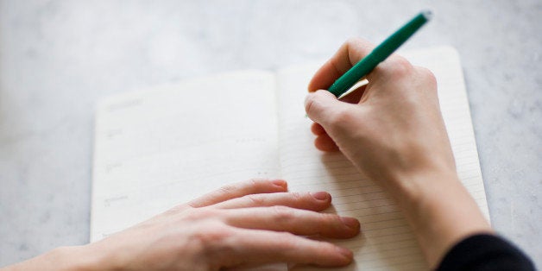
Q: The notebook page at column 180, row 146 and the spot at column 228, row 29: distance?
[A] 12.4cm [B] 6.0cm [C] 25.9cm [D] 53.9cm
A: A
Q: How far does the spot at column 189, row 186 lie from the point of view of this shot?
[A] 51.3cm [B] 93.8cm
A: A
Q: Is it the notebook page at column 180, row 146 or the green pen that's farther from the camera?
[A] the green pen [B] the notebook page
A: B
Q: How far apart are the spot at column 45, row 210 and the green pen at column 378, row 54 in real space, point to point?
[A] 12.8cm [B] 6.0cm [C] 27.4cm
A: C
Q: From this vantage point, how far off is the spot at column 228, row 29?
[A] 29.4cm [B] 60.5cm
A: B
Q: If you stretched a string from the spot at column 189, row 186 straight to the spot at column 49, row 189, how long would it be?
[A] 32.6cm [B] 19.4cm [C] 11.6cm
A: C
Q: Is the gap between the camera and the spot at column 49, row 189 smaller than 40cm?
[A] Yes [B] No
A: B
